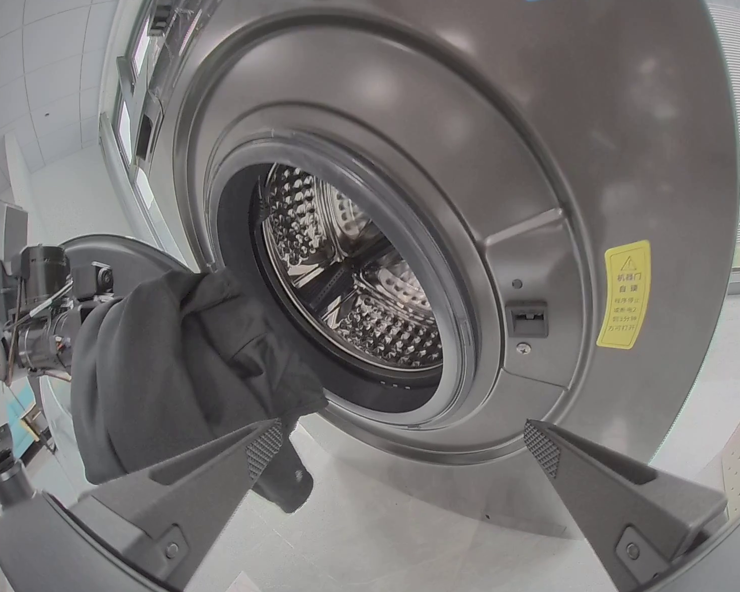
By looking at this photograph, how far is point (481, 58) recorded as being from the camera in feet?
0.226

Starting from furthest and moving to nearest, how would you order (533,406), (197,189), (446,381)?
(197,189)
(446,381)
(533,406)

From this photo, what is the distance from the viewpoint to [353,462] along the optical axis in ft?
1.731

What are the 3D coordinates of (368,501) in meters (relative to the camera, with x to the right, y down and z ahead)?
(-0.012, 0.447, 0.481)

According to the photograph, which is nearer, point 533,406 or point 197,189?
point 533,406

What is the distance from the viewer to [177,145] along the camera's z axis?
0.224 m

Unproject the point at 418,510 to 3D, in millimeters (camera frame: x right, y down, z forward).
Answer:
(88, 430, 426)

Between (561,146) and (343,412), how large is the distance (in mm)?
390

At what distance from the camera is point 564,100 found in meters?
0.062

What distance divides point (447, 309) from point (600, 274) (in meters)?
0.083

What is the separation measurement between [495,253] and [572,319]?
2.02 inches

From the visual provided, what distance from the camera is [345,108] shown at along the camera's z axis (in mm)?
118

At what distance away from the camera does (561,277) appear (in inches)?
3.95

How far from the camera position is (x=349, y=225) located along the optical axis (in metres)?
0.572

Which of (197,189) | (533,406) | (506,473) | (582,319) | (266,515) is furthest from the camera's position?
(266,515)

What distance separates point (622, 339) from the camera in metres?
0.090

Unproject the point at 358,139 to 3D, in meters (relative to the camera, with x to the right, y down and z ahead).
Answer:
(-0.007, -0.083, 0.126)

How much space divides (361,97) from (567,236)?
11.5 centimetres

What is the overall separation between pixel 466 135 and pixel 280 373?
0.697 feet

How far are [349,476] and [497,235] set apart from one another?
64.8cm

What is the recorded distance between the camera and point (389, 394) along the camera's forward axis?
1.048 ft

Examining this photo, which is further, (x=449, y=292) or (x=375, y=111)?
(x=449, y=292)

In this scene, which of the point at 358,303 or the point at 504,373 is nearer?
the point at 504,373
